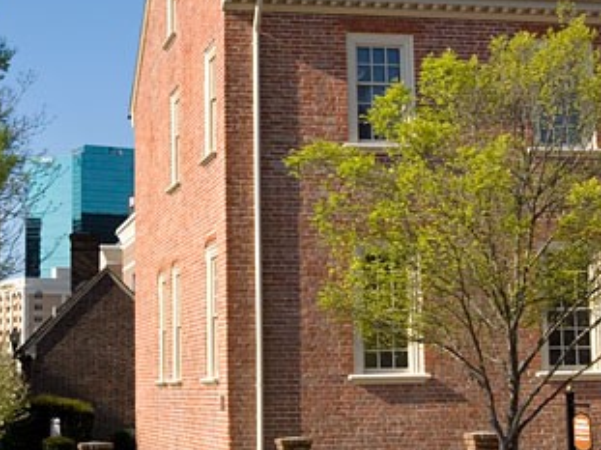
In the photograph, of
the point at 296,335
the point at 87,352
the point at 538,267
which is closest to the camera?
the point at 538,267

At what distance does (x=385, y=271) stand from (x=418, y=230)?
626 millimetres

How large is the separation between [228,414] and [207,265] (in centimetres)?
299

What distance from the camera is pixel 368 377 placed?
2122 centimetres

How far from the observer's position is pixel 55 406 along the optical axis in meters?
34.5

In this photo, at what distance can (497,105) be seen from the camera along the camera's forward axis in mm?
13586

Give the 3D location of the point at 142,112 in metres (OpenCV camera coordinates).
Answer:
(-3.53, -2.49, 30.81)

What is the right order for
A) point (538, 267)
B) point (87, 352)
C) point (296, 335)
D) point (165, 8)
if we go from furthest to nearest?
point (87, 352), point (165, 8), point (296, 335), point (538, 267)

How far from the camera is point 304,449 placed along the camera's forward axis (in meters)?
18.4

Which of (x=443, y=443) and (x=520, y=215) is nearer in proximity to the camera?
(x=520, y=215)

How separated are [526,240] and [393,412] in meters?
8.52

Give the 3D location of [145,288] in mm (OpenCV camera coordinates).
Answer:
(-3383, 1393, 30438)

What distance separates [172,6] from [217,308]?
23.3 ft

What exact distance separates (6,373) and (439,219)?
13.8m

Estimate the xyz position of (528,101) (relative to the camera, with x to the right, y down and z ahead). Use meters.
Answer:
(2.23, -1.21, 13.52)

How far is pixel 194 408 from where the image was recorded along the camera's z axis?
23.9 meters

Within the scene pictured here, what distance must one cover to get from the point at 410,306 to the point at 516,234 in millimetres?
1367

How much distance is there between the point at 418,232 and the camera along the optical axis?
13.1m

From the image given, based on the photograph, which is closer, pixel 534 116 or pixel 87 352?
pixel 534 116

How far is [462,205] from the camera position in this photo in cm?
1296

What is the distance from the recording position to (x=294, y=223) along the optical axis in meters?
21.4

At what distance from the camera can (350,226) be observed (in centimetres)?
1410

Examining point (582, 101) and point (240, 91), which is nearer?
point (582, 101)
